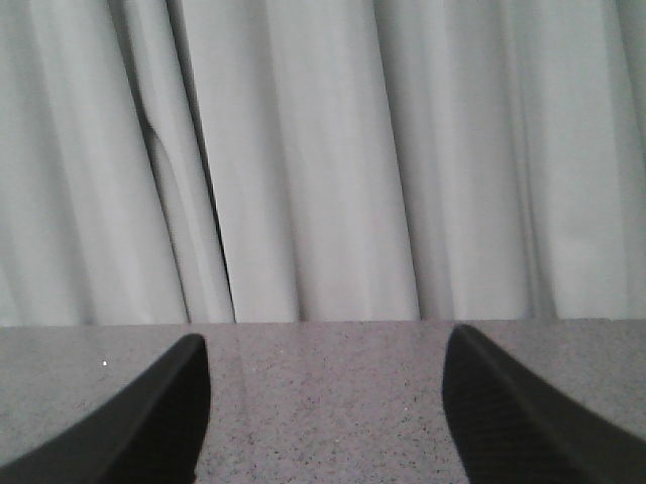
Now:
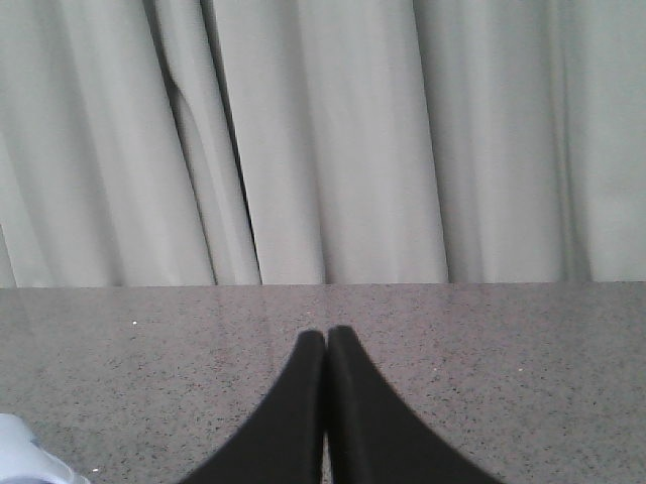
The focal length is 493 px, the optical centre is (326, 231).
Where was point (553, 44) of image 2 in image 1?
[513, 94]
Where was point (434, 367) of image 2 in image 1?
[405, 406]
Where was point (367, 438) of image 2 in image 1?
on the gripper
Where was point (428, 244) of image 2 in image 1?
[400, 281]
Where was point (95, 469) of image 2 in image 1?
out of view
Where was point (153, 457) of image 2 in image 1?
out of view
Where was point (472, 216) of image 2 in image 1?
[442, 254]
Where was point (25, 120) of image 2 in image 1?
out of view
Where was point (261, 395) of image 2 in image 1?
[233, 438]
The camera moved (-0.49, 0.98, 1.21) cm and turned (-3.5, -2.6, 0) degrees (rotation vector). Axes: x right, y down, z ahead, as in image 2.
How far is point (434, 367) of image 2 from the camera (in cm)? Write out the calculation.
Same point in image 1: (405, 406)
Lens distortion: small
Corrected for the turn = (405, 406) rotated by (3.5, 2.6, 0) degrees = (426, 374)
Disparity in x = 426 − 434 = -8 px, too small to triangulate
Depth ≈ 45.9 cm
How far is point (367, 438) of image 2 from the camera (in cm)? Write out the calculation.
Same point in image 1: it moves with the camera, so can't triangulate
Depth ≈ 7.1 cm
